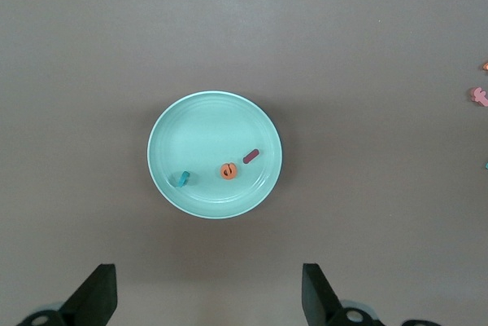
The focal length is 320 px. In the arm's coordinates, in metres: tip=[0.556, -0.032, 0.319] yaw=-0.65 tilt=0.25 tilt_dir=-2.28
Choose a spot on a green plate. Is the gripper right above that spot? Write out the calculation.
Green plate: pixel (208, 130)
Going straight down, the gripper lands at: (225, 121)
Error right in the image ~ -0.025 m
Error up in the image ~ -0.013 m
Image right, in the arm's axes = (cos(yaw), sin(yaw)) = (cos(-0.65), sin(-0.65)) = (0.796, -0.605)
Image up, in the arm's axes = (-sin(yaw), cos(yaw)) = (0.605, 0.796)
Move = error right * image right + error up * image up = -0.025 * (0.796, -0.605) + (-0.013) * (0.605, 0.796) = (-0.028, 0.005) m
Goal = tip + move = (0.556, -0.032) + (-0.028, 0.005) = (0.528, -0.027) m
Distance to move = sqrt((-0.028)**2 + 0.005**2) = 0.028 m
Lined up (within 0.02 m)? 0.028 >= 0.02, so no
